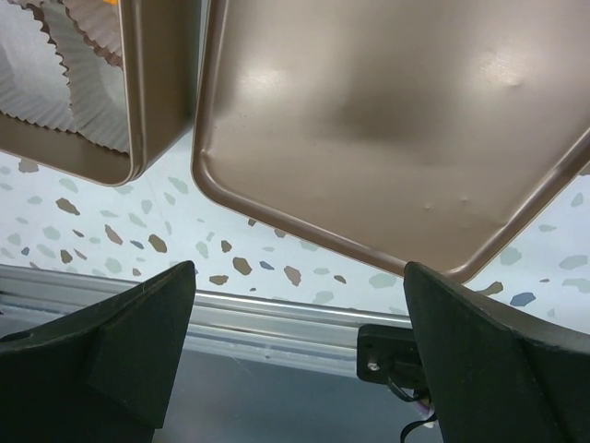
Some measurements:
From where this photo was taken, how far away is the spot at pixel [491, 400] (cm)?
8.1 cm.
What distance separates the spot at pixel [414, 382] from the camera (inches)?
12.0 in.
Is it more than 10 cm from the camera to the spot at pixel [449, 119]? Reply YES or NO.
YES.
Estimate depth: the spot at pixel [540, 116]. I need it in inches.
6.6 in.
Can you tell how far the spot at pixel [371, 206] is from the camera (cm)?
22.0 cm.
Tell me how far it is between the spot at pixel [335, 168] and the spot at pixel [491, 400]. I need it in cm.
15.0 cm.
